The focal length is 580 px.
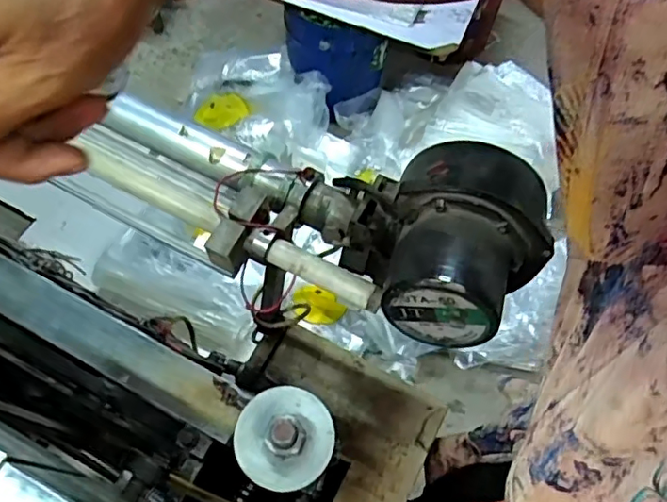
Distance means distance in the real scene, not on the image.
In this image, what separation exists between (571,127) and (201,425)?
0.822 feet

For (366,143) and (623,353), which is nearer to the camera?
(623,353)

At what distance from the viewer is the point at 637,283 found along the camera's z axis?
0.831ft

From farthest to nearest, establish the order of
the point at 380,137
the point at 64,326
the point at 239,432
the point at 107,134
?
1. the point at 380,137
2. the point at 107,134
3. the point at 64,326
4. the point at 239,432

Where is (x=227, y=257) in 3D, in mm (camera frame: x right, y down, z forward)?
(-77, 4, 423)

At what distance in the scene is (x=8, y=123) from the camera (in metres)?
0.20

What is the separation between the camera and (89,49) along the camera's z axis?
0.21m

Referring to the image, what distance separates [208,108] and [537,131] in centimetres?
97.9

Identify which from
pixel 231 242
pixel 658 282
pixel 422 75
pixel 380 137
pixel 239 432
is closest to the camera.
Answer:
pixel 658 282

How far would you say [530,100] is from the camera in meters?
1.71

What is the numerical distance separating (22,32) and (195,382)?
0.662 ft

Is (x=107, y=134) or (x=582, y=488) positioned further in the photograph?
(x=107, y=134)

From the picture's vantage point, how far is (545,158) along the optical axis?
5.052 ft

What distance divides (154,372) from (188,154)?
222 mm

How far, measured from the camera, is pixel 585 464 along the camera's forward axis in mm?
265

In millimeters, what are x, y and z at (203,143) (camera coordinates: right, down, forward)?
(-109, -90, 489)

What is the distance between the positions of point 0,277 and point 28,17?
0.21 meters

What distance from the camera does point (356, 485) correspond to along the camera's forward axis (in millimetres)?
491

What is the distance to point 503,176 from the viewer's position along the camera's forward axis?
0.39m

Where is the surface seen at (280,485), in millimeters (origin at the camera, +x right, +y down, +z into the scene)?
(-25, 112, 277)

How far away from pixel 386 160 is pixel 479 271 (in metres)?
1.38

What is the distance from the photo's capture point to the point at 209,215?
448 millimetres
